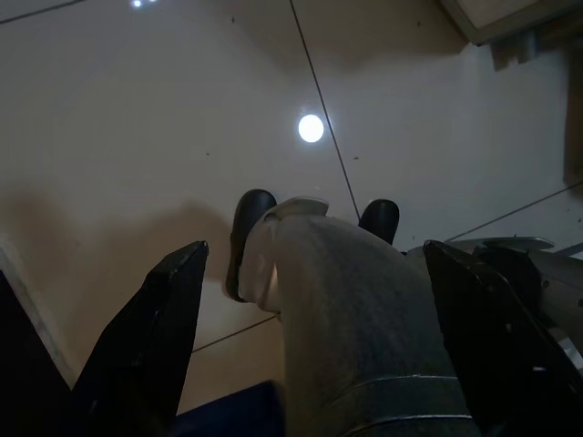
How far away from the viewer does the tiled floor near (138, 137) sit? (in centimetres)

56.0 cm

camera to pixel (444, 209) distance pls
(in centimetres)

65.9 cm

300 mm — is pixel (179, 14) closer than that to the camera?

no

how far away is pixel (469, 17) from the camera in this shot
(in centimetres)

58.0 cm

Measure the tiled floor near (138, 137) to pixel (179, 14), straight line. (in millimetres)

194 mm

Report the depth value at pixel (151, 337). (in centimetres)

7.3 cm

